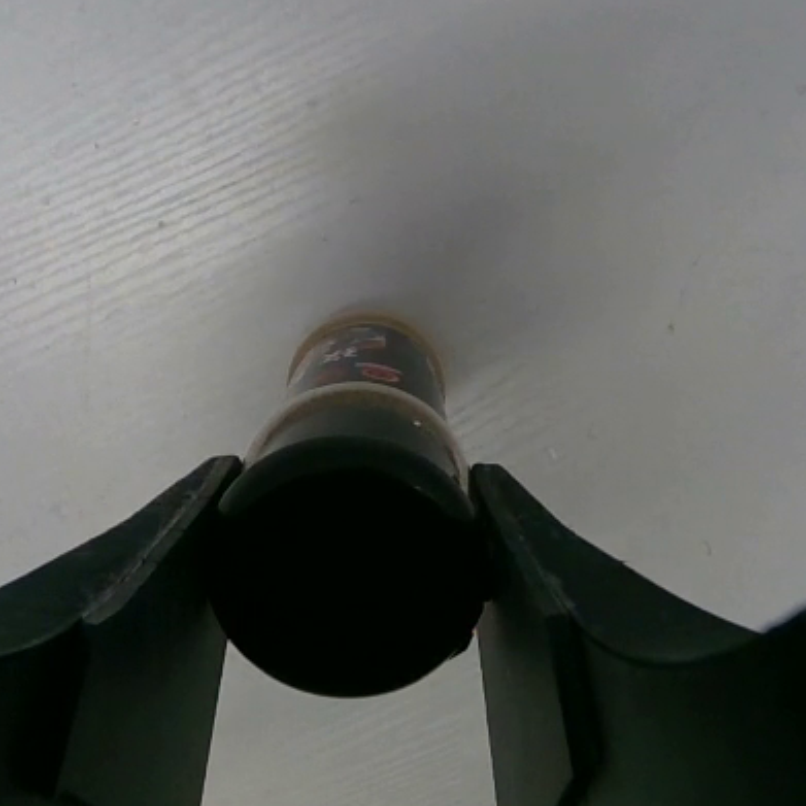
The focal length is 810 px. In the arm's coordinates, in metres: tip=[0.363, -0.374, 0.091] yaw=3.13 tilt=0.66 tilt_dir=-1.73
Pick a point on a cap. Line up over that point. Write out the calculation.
Cap: pixel (349, 580)
Going straight down, the gripper lands at: (357, 475)
Gap right in the picture ≈ -0.004 m
Gap up in the picture ≈ -0.001 m
Picture right, in the arm's axes = (cos(yaw), sin(yaw)) = (cos(3.13), sin(3.13)) = (-1.000, 0.012)
Picture up, in the arm's axes = (-sin(yaw), cos(yaw)) = (-0.012, -1.000)
Move = gap right · picture right + gap up · picture up = -0.004 · (-1.000, 0.012) + (-0.001) · (-0.012, -1.000) = (0.004, 0.001) m
Target = tip + move = (0.363, -0.374) + (0.004, 0.001) = (0.367, -0.373) m
Distance to move = √(0.004² + 0.001²) = 0.004 m
Lined up already (within 0.02 m)? 0.004 < 0.02, so yes
